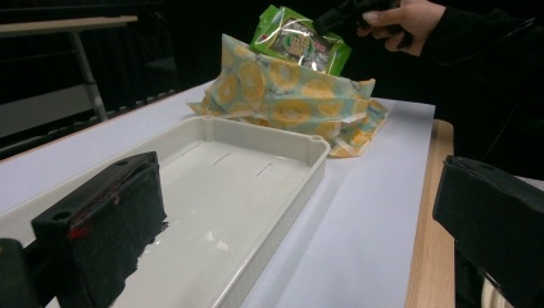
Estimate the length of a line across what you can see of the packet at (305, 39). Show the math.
True size ≈ 15.1 cm
Endpoints: (258, 25), (349, 54)
Size in pixels = √((349 - 258)² + (54 - 25)²) = 96 px
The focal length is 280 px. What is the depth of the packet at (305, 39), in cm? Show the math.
Distance = focal length × true size / size in pixels = 280 × 15.1 / 96 = 44.0 cm
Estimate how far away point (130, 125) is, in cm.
47.4
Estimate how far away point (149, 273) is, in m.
0.21
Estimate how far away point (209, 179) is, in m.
0.33
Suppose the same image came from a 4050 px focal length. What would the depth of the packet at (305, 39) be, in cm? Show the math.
Distance = focal length × true size / size in pixels = 4050 × 15.1 / 96 = 637.0 cm
